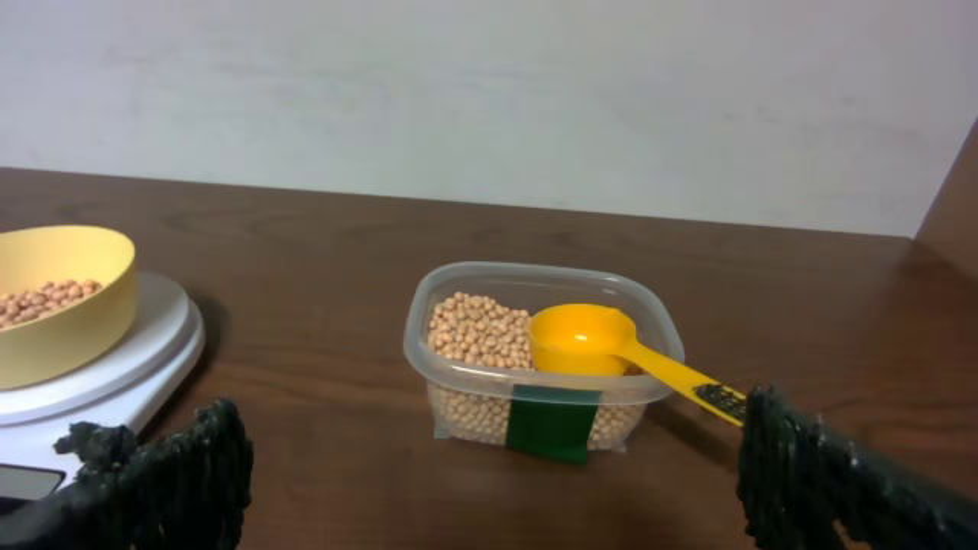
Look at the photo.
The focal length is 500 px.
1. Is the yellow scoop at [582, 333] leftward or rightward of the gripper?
right
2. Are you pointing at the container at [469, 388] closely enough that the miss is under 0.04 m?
no
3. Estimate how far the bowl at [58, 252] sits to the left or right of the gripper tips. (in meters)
0.283 m left
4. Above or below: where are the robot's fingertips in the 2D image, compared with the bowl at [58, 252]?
below
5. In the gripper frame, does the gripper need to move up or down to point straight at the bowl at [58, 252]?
down
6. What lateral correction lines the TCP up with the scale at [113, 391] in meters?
0.216 m left
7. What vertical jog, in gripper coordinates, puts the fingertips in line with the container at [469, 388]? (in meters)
0.090 m down
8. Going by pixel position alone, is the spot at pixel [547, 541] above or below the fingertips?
below
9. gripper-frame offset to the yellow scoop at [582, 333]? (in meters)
0.059 m right, then 0.089 m down, then 0.189 m forward
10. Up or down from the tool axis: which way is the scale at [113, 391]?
down
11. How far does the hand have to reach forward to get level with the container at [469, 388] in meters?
0.137 m
